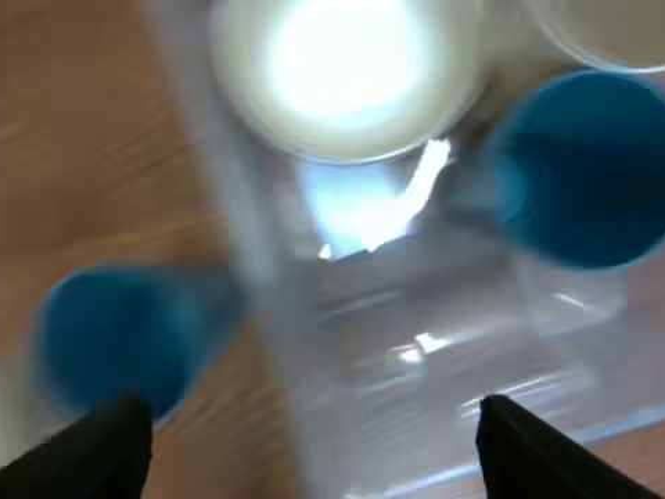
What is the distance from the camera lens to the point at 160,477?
0.404 metres

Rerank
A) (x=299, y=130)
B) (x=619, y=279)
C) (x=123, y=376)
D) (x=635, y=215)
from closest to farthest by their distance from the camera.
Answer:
(x=635, y=215)
(x=123, y=376)
(x=299, y=130)
(x=619, y=279)

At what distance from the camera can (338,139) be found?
33.0 cm

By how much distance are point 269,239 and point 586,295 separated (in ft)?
0.883

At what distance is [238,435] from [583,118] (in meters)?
0.357

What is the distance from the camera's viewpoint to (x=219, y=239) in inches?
15.37

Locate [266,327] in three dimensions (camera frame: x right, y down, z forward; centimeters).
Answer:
(-5.8, 6.8, 39.2)

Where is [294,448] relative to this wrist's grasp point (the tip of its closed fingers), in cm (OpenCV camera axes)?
(-3.0, 14.2, 30.1)

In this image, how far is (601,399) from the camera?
381mm

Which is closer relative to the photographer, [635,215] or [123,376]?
[635,215]

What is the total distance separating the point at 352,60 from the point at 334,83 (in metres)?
0.022

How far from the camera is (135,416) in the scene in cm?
8.6

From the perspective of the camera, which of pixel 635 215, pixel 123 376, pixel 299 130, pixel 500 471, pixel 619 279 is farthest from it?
pixel 619 279

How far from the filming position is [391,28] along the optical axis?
13.25 inches

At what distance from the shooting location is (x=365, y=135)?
0.333 metres

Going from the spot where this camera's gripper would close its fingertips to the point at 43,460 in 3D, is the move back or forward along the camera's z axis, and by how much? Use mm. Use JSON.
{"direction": "back", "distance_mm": 33}

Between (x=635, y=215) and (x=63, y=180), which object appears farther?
(x=63, y=180)

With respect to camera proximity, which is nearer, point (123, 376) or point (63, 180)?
point (123, 376)

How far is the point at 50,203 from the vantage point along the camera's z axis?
1.298ft

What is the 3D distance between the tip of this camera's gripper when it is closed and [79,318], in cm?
22.5

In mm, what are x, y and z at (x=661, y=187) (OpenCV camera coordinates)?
(156, -29, 217)

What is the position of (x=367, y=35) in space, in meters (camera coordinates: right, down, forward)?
(0.026, -0.162, 0.341)

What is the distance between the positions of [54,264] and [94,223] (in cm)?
5.3

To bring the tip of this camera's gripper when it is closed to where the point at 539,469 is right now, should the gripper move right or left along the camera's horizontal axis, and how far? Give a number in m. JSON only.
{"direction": "right", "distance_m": 0.036}

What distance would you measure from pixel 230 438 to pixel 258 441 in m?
0.025

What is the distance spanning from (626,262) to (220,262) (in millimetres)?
297

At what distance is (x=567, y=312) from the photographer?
0.378 m
